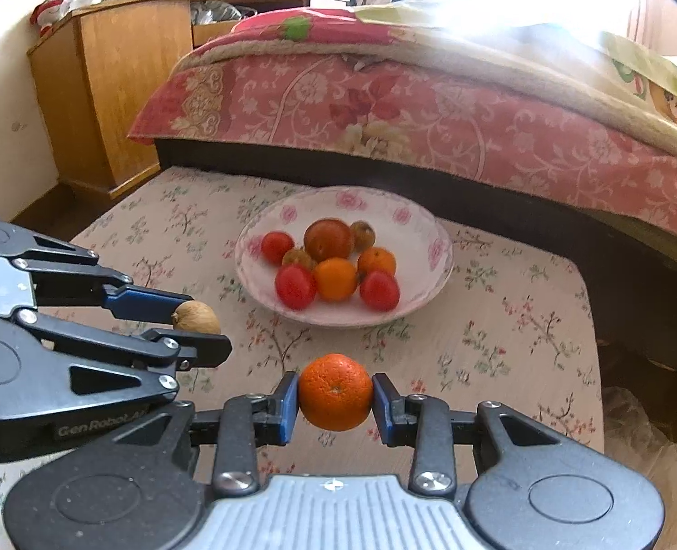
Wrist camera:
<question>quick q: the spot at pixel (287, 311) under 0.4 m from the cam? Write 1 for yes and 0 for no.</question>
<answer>1</answer>
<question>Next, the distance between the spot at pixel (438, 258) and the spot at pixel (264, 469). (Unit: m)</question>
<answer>0.206 m</answer>
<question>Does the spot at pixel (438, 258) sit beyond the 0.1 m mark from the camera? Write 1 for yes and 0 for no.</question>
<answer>1</answer>
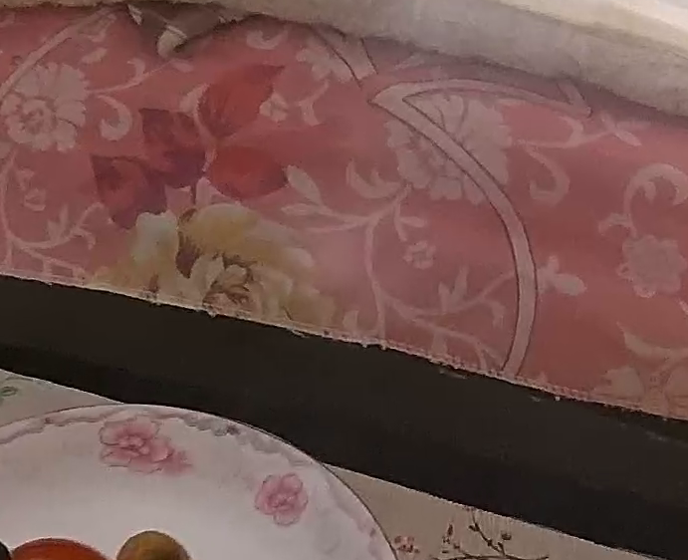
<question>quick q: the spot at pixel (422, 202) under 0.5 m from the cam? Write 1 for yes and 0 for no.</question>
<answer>1</answer>
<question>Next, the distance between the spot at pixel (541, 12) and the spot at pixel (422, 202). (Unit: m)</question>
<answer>0.080 m</answer>
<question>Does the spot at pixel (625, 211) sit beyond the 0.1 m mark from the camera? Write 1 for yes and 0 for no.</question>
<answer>1</answer>
